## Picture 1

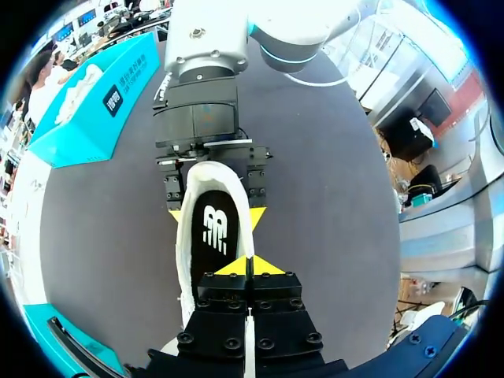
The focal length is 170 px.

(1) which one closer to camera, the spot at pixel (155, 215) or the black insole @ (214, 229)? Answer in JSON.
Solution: {"result": "black insole @ (214, 229)"}
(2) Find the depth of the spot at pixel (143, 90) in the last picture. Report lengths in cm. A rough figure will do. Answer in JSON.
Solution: {"result_cm": 31}
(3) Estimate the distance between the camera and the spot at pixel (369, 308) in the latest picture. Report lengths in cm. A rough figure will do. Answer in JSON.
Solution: {"result_cm": 21}
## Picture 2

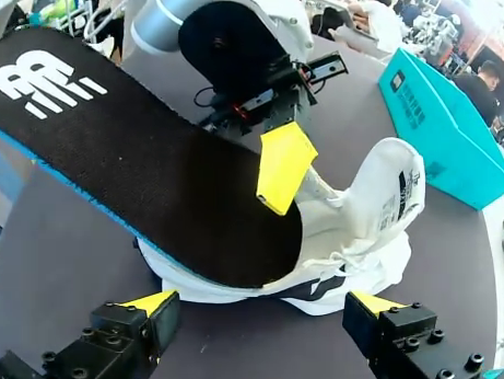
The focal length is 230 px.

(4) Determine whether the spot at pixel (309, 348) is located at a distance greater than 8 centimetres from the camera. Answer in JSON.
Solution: {"result": true}
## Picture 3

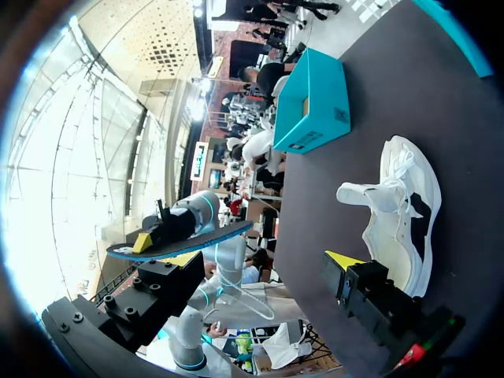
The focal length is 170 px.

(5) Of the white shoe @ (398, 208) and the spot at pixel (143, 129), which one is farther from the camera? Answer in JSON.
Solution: {"result": "spot at pixel (143, 129)"}
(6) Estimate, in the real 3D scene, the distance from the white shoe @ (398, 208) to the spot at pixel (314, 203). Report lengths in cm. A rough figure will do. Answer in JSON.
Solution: {"result_cm": 43}
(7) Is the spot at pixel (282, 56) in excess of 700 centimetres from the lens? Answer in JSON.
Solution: {"result": false}
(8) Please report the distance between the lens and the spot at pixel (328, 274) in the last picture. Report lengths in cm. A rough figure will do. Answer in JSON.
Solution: {"result_cm": 10}
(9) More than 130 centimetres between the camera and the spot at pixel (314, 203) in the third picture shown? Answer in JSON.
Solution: {"result": false}
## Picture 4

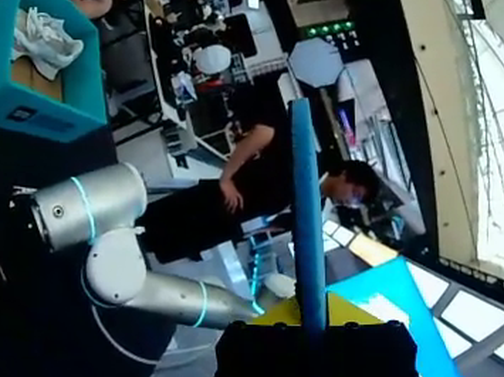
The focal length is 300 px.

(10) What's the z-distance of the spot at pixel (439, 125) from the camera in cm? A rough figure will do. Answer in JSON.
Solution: {"result_cm": 473}
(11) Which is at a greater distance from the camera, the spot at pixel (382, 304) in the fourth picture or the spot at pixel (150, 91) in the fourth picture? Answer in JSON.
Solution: {"result": "spot at pixel (150, 91) in the fourth picture"}
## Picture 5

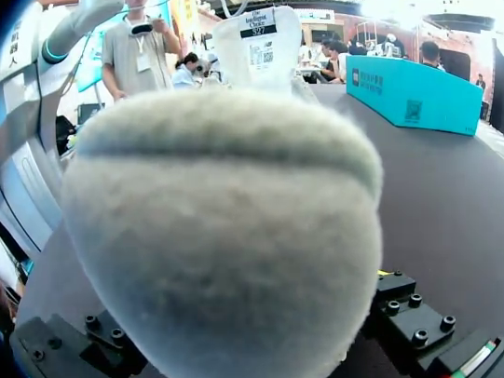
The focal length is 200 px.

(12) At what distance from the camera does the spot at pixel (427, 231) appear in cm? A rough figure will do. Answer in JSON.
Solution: {"result_cm": 12}
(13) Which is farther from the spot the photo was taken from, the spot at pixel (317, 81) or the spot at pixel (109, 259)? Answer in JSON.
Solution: {"result": "spot at pixel (317, 81)"}
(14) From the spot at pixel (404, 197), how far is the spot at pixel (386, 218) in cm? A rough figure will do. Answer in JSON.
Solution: {"result_cm": 4}
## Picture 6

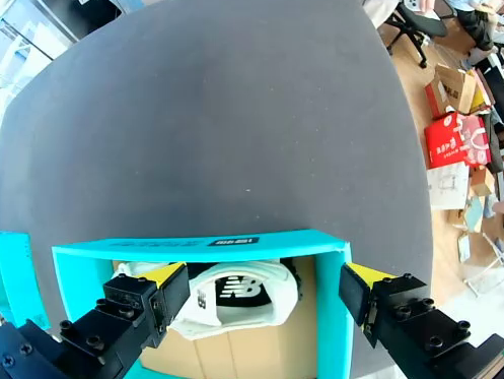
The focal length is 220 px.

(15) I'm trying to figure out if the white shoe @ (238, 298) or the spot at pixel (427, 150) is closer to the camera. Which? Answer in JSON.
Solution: {"result": "white shoe @ (238, 298)"}
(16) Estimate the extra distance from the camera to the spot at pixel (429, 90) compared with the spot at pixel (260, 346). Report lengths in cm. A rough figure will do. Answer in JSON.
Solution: {"result_cm": 71}
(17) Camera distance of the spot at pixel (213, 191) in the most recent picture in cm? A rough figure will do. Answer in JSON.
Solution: {"result_cm": 33}
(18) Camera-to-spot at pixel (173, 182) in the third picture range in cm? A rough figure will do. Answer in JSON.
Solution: {"result_cm": 614}
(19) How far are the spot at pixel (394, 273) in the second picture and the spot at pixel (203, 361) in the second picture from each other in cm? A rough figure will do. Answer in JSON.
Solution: {"result_cm": 21}
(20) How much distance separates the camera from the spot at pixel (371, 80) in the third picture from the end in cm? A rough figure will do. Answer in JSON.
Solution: {"result_cm": 585}
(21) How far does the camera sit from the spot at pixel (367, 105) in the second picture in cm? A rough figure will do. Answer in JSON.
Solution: {"result_cm": 46}
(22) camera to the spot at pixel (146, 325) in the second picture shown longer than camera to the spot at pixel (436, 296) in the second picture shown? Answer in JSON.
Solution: {"result": false}
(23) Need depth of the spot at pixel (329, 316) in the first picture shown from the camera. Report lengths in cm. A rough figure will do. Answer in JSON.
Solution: {"result_cm": 21}
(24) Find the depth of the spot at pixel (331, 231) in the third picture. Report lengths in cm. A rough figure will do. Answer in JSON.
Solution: {"result_cm": 46}
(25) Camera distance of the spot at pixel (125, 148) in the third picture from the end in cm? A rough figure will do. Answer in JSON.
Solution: {"result_cm": 257}
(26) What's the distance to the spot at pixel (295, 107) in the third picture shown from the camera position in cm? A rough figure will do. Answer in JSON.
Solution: {"result_cm": 75}
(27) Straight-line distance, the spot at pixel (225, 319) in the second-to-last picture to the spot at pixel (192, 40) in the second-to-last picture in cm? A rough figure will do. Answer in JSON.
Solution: {"result_cm": 487}
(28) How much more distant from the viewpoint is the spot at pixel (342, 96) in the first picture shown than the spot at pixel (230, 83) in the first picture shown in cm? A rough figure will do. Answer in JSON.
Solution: {"result_cm": 26}
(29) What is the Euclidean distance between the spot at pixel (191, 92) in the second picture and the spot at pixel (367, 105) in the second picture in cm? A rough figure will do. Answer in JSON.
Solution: {"result_cm": 38}
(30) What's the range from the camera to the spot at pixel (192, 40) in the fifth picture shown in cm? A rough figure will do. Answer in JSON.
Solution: {"result_cm": 330}
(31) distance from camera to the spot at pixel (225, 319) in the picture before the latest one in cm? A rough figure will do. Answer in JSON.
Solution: {"result_cm": 4}
